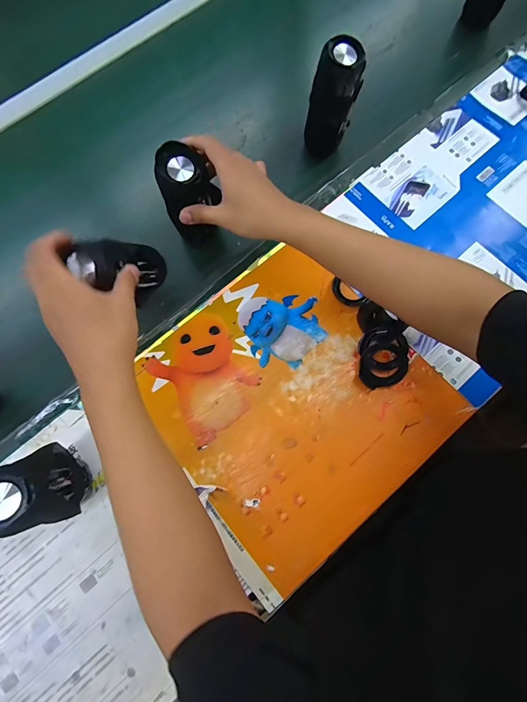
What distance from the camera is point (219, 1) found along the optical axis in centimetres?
67.5

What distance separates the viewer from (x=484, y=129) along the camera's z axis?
0.57m

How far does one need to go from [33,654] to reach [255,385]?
42.4cm

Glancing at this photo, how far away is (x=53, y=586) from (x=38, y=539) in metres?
0.06

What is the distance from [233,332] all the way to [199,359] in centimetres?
6.4

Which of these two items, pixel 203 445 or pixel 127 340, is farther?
pixel 203 445

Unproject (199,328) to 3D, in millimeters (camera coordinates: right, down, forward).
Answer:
(-96, -34, 497)

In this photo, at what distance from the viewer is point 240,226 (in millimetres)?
414

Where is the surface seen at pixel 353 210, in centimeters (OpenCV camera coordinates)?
(14.6, -22.8, 53.7)

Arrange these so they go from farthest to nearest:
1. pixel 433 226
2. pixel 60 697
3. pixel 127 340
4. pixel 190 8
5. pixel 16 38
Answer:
pixel 16 38 > pixel 190 8 > pixel 433 226 > pixel 60 697 > pixel 127 340

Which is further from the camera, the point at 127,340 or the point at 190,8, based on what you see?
the point at 190,8

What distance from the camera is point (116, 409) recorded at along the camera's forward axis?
301mm

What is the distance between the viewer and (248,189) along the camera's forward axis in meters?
0.39

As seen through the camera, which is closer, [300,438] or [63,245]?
[63,245]

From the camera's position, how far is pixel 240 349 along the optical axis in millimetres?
487

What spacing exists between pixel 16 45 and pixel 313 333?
1.08 metres

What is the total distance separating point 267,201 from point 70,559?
0.51 meters

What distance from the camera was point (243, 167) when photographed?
1.286 feet

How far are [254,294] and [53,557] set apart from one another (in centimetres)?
44.4

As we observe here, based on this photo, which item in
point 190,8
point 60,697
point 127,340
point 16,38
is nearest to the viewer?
point 127,340

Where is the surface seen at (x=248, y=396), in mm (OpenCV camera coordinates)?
(-21, 65, 474)

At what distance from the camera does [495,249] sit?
1.718 feet

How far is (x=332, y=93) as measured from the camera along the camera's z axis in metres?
0.49
